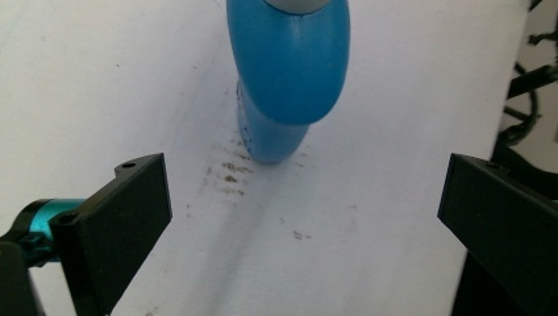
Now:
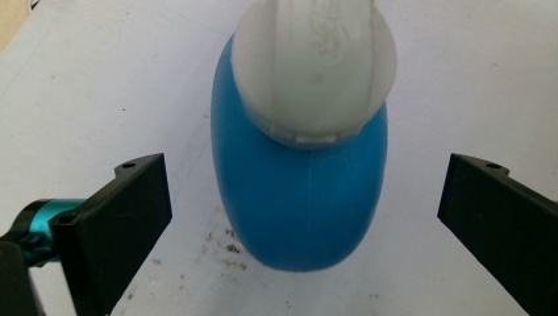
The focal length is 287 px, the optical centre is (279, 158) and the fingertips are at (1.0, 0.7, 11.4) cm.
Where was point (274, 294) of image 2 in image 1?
[269, 213]
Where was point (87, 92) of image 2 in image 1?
[78, 51]
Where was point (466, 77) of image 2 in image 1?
[416, 23]
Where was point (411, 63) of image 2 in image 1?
[370, 13]
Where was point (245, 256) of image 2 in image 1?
[242, 184]
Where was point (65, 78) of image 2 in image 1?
[55, 38]
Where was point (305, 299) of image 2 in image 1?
[296, 214]
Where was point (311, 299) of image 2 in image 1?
[301, 214]
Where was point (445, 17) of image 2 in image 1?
out of view
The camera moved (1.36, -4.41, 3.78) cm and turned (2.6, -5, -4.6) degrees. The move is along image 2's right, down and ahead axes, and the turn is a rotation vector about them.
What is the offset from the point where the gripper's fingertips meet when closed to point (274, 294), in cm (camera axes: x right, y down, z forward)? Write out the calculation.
Match in image 1: (269, 213)
Lens distortion: small
Without the rotation = (269, 213) rotated by (-2.6, 5, 4.6) degrees = (289, 227)
Parallax in y = 227 - 294 = -67 px
Pixels from centre = 227 - 158 = 69 px
Depth = (focal length · move down - pixels from centre · move ahead) / parallax = (287 · (-4.41) - 69 · 3.78) / (-67) = (-1265.67 - 260.82) / (-67) = -1526.49 / (-67) = 22.8 cm
Right of the camera = (x - centre x) · depth / focal length = (274 - 279) · 22.8 / 287 = -0.4 cm
Down from the camera = (y - centre y) · depth / focal length = (294 - 158) · 22.8 / 287 = 10.8 cm
Offset = (right, down, depth) - fingertips = (-0.4, 10.8, 22.8) - (1.0, 0.7, 11.4) = (-1.4, 10.1, 11.4) cm
Would the fingertips close on that exact spot? no
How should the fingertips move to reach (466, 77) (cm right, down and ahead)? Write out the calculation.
Match in image 1: (416, 23)
Lens distortion: small
Without the rotation = (416, 23) rotated by (-2.6, 5, 4.6) degrees = (455, 45)
Parallax in y = 45 - 77 = -32 px
Pixels from centre = 45 - 158 = -113 px
Depth = (focal length · move down - pixels from centre · move ahead) / parallax = (287 · (-4.41) - (-113) · 3.78) / (-32) = (-1265.67 - (-427.14)) / (-32) = -838.53 / (-32) = 26.2 cm
Right of the camera ≈ 17.3 cm
Down from the camera ≈ -7.5 cm
Offset = (right, down, depth) - fingertips = (17.3, -7.5, 26.2) - (1.0, 0.7, 11.4) = (16.3, -8.2, 14.8) cm
Would the fingertips close on that exact spot? no
